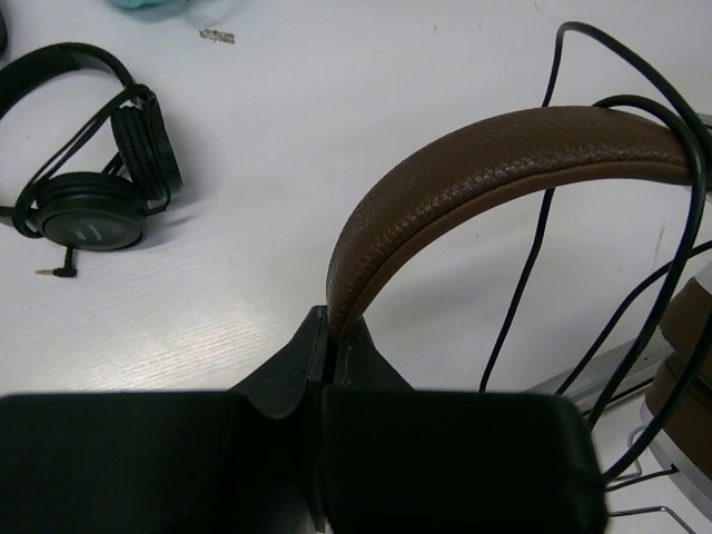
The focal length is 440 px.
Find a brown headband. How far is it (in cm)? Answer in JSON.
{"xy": [503, 158], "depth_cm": 9.4}
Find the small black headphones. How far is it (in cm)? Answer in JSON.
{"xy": [80, 210], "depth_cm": 27.8}
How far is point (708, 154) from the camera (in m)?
0.09
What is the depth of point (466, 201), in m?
0.10
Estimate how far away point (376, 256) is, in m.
0.10
